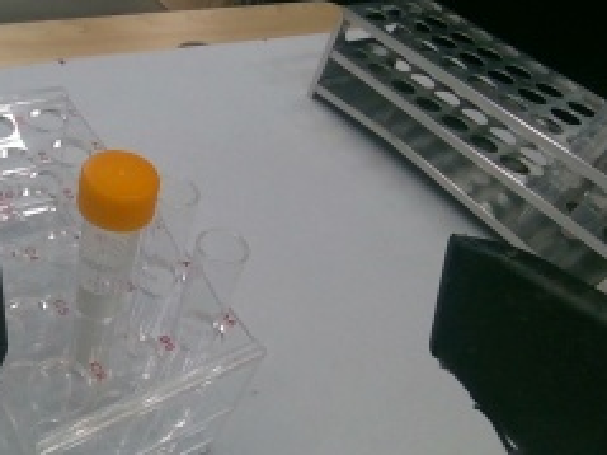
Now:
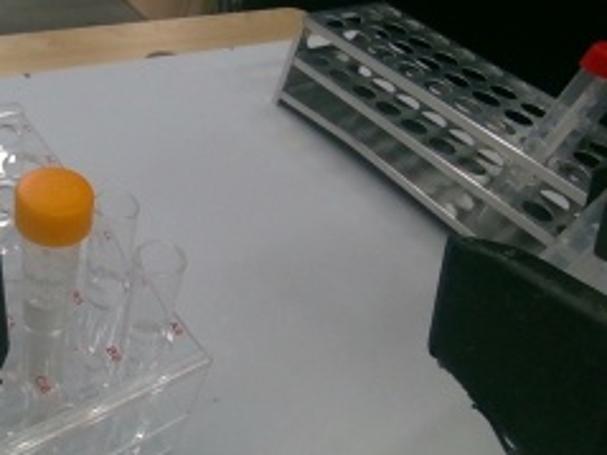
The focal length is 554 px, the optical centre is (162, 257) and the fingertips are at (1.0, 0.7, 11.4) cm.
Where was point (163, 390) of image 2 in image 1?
[213, 382]
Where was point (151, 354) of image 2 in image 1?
[203, 345]
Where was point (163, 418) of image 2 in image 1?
[208, 410]
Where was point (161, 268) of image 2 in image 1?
[223, 257]
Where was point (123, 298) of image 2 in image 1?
[174, 287]
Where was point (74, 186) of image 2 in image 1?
[140, 171]
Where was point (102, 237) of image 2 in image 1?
[154, 225]
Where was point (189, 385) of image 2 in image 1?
[238, 377]
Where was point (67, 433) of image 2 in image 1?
[118, 422]
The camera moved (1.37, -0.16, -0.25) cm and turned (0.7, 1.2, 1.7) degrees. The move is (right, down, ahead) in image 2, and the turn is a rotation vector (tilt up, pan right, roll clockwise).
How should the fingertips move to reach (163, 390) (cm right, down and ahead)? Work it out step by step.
Match in image 1: (213, 382)
Lens distortion: small
With the camera's turn undone = (213, 382) rotated by (-0.7, -1.2, -1.7) degrees = (205, 388)
Shift in x = 205 - 163 = 42 px
Pixels from centre = 205 - 162 = 43 px
Depth = (focal length * move right - pixels from centre * move ahead) / shift = (554 * 1.37 - 43 * (-0.25)) / 42 = (758.98 - (-10.75)) / 42 = 769.73 / 42 = 18.3 cm
Right of the camera = (x - centre x) * depth / focal length = (163 - 162) * 18.3 / 554 = 0.0 cm
Down from the camera = (y - centre y) * depth / focal length = (390 - 257) * 18.3 / 554 = 4.4 cm
From the fingertips = (right, down, depth) - fingertips = (0.0, 4.4, 18.3) - (1.0, 0.7, 11.4) = (-1.0, 3.7, 6.9) cm
Would the fingertips close on that exact spot? no
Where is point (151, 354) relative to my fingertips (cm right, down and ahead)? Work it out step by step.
Match in image 1: (203, 345)
Lens distortion: small
With the camera's turn undone = (203, 345) rotated by (-0.7, -1.2, -1.7) degrees = (194, 351)
Shift in x = 194 - 151 = 43 px
Pixels from centre = 194 - 162 = 32 px
Depth = (focal length * move right - pixels from centre * move ahead) / shift = (554 * 1.37 - 32 * (-0.25)) / 43 = (758.98 - (-8)) / 43 = 766.98 / 43 = 17.8 cm
Right of the camera = (x - centre x) * depth / focal length = (151 - 162) * 17.8 / 554 = -0.4 cm
Down from the camera = (y - centre y) * depth / focal length = (354 - 257) * 17.8 / 554 = 3.1 cm
From the fingertips = (right, down, depth) - fingertips = (-0.4, 3.1, 17.8) - (1.0, 0.7, 11.4) = (-1.4, 2.4, 6.4) cm
Would the fingertips close on that exact spot? no
